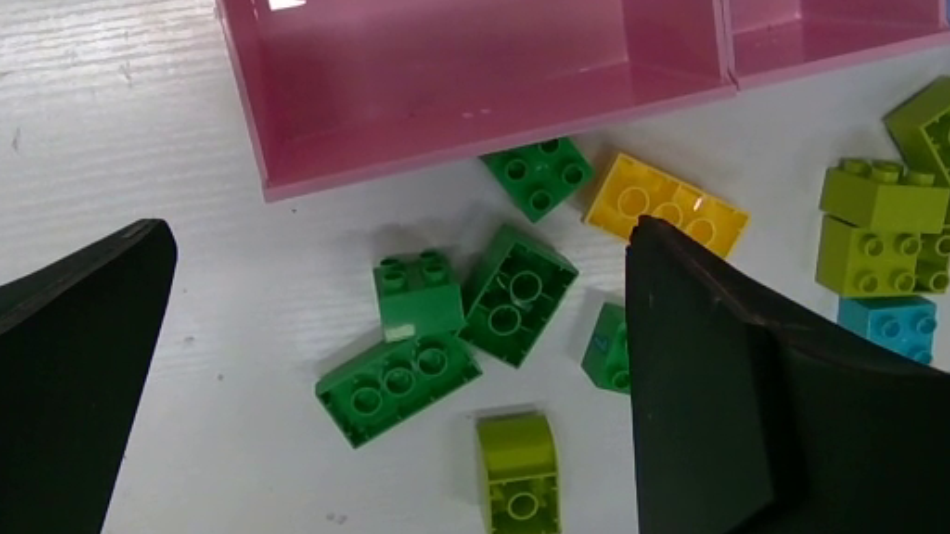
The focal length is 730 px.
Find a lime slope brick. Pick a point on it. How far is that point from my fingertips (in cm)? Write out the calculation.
Where the fingertips would meet: pixel (365, 240), depth: about 14.9 cm
Lime slope brick: pixel (520, 468), depth: about 30.4 cm
Ahead = object depth - fingertip depth = 30.4 - 14.9 = 15.5 cm
Right of the fingertips: about 5.9 cm
Down from the fingertips: about 11.3 cm
Straight-line distance = sqrt(ahead^2 + right^2 + down^2) = sqrt(15.5^2 + 5.9^2 + 11.3^2) = 20.1 cm
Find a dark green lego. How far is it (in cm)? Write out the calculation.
Pixel: (537, 175)
Edges: (506, 192), (572, 143)
Apparent size = sqrt((572 - 506)^2 + (192 - 143)^2) = 82 px
Actual size: about 3.1 cm
Distance = focal length * actual size / apparent size = 730 * 3.1 / 82 = 27.6 cm
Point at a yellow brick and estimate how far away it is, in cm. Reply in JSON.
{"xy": [637, 190], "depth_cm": 28.6}
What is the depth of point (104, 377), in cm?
12.3
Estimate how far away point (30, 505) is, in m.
0.101
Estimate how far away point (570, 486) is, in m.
0.334
